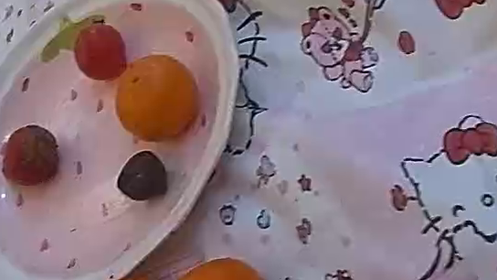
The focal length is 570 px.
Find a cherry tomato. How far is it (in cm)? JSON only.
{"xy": [101, 59], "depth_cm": 32.2}
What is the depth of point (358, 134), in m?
0.23
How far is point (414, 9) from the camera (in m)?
0.24
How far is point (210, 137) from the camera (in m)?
0.28
